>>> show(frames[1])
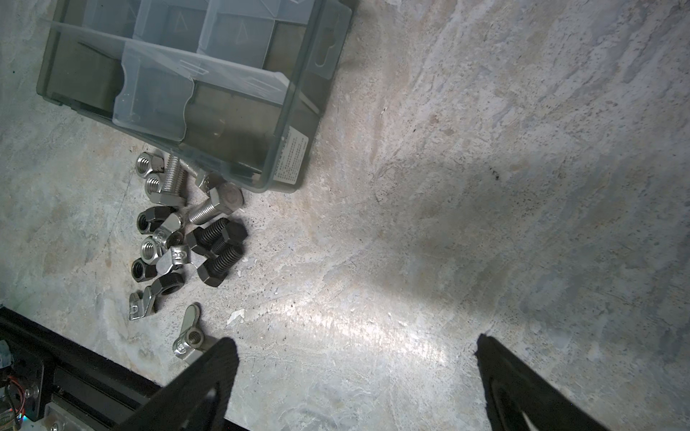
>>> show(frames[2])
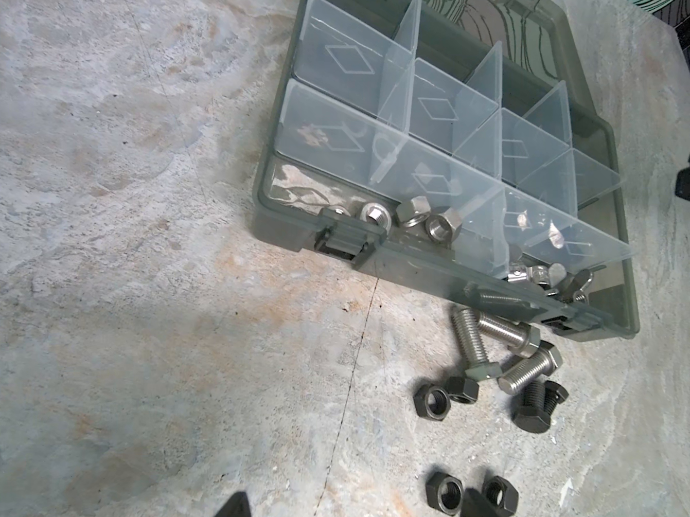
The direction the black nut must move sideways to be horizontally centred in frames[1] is right.
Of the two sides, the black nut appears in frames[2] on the right.
